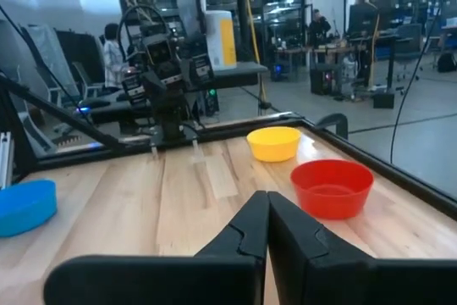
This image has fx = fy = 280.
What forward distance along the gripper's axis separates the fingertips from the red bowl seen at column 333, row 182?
0.313 meters
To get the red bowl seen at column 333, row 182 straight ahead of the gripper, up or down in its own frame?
Down
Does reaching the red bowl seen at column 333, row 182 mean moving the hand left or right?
Right
